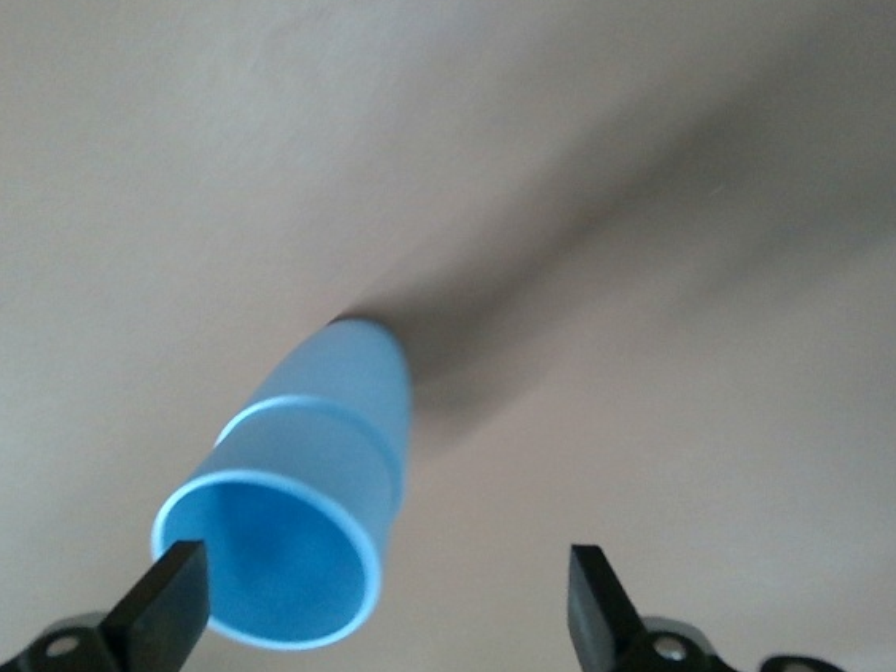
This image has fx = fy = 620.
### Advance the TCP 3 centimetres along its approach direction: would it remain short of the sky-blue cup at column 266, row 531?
Yes

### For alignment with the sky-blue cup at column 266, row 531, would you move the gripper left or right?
Left

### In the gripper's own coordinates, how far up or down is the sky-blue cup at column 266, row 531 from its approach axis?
Down: 2.2 centimetres

